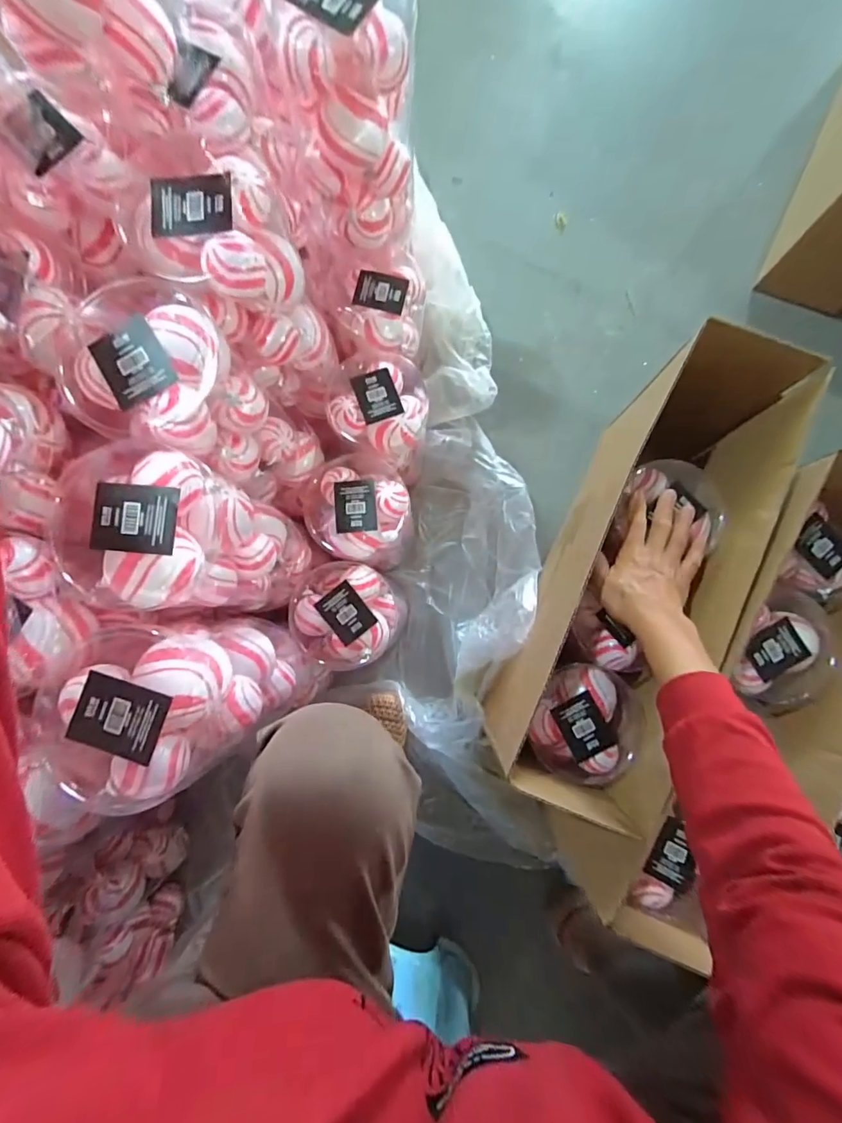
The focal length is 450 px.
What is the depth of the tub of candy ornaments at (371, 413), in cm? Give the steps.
Opposite edges: (399, 355), (399, 473)
Physical span ≈ 15.2 cm
Span in the image = 473 - 355 = 118 px
Depth = focal length * physical span / span in the image = 450 * 15.2 / 118 = 58.0 cm
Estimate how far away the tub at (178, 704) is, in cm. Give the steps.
Opposite edges: (56, 787), (282, 628)
Physical span ≈ 26.0 cm
Span in the image = sqrt((282 - 56)^2 + (787 - 628)^2) = 276 px
Depth = focal length * physical span / span in the image = 450 * 26.0 / 276 = 42.4 cm
